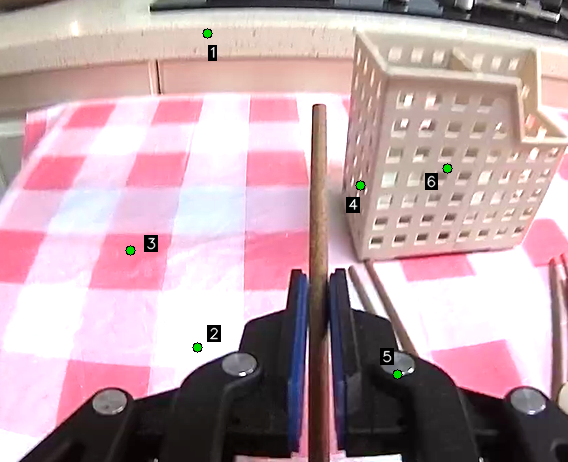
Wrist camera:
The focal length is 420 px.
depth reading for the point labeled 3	0.302 m
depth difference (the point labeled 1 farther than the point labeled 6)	0.183 m
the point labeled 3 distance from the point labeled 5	0.265 m
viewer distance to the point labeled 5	0.074 m
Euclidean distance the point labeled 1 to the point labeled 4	0.275 m
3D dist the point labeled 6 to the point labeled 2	0.187 m
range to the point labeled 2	0.244 m
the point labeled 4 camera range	0.276 m
